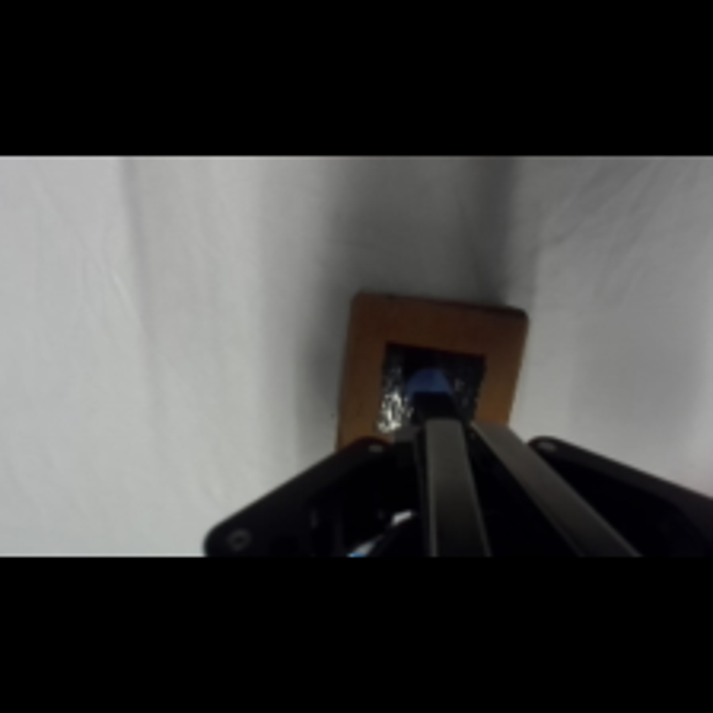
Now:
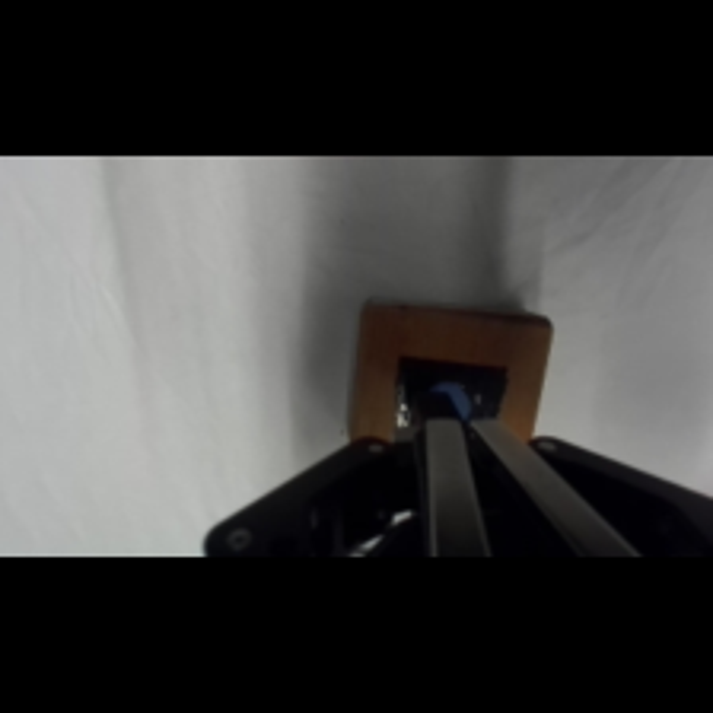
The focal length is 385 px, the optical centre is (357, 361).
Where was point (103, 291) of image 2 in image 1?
[118, 276]
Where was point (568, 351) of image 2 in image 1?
[548, 345]
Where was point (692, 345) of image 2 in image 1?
[666, 342]
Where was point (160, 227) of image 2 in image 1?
[172, 218]
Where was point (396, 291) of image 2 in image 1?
[388, 283]
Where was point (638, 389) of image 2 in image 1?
[614, 383]
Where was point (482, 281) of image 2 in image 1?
[468, 276]
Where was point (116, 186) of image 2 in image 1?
[133, 179]
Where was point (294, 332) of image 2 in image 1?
[292, 319]
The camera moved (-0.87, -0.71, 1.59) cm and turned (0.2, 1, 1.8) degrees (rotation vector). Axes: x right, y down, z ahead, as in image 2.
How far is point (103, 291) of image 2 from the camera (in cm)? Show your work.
In image 1: (118, 276)
Lens distortion: small
Without the rotation = (118, 276) rotated by (-0.2, -1, -1.8) degrees = (106, 284)
Parallax in y = 284 − 291 = -7 px, too small to triangulate
Depth ≈ 21.3 cm
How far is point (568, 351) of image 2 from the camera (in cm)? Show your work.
In image 1: (548, 345)
Lens distortion: small
Without the rotation = (548, 345) rotated by (-0.2, -1, -1.8) degrees = (539, 341)
Parallax in x = 539 − 568 = -29 px
Pixels from centre = 539 − 357 = 182 px
Depth = (focal length × move right − pixels from centre × move ahead) / parallax = (385 × (-0.87) − 182 × 1.59) / (-29) = (-334.95 − 289.38) / (-29) = -624.33 / (-29) = 21.5 cm
